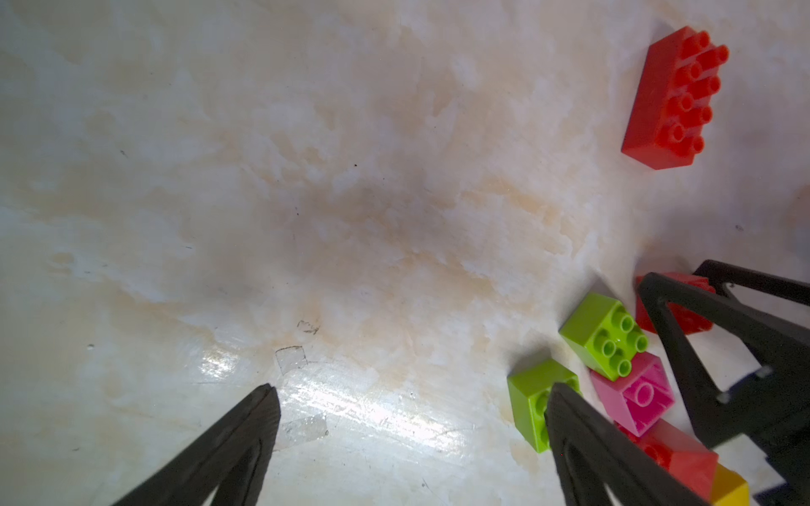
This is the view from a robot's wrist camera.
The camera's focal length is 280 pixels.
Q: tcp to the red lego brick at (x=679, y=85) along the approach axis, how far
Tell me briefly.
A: Roughly 0.113 m.
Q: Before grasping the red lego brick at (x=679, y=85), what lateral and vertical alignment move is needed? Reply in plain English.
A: 0.149 m to the right and 0.090 m up in the gripper frame.
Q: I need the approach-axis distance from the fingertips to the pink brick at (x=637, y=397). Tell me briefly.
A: 0.047 m.
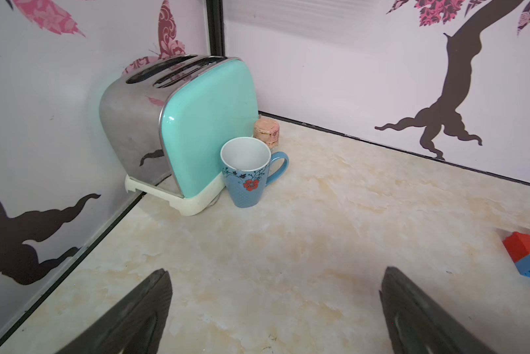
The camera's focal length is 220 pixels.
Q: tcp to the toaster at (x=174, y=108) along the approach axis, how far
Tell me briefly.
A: Roughly 0.236 m.
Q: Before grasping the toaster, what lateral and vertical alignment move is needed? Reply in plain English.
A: 0.134 m to the left and 0.007 m up in the gripper frame.
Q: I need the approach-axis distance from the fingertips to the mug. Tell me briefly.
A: 0.295 m.
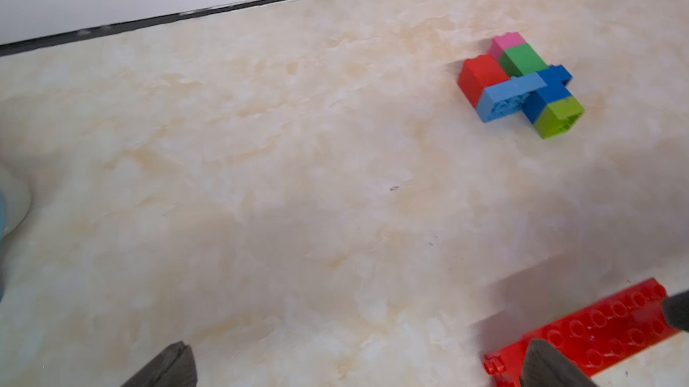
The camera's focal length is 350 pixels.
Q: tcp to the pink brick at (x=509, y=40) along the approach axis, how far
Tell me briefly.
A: Roughly 0.342 m.
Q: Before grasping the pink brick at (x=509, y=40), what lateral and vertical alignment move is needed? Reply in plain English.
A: 0.174 m to the right and 0.032 m up in the gripper frame.
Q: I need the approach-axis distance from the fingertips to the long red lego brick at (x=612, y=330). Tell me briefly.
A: 0.089 m.
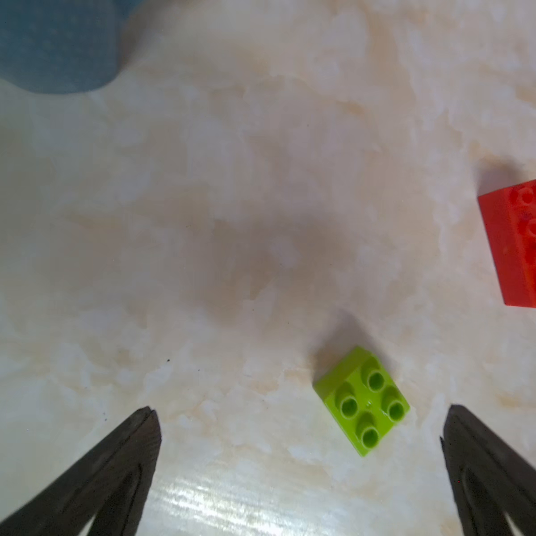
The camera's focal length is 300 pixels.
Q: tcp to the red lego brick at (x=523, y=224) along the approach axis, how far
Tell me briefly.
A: Roughly 0.088 m.
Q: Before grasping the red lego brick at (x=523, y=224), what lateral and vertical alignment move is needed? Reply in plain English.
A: 0.122 m to the right and 0.030 m up in the gripper frame.
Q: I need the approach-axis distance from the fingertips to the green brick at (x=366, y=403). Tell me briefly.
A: 0.031 m.
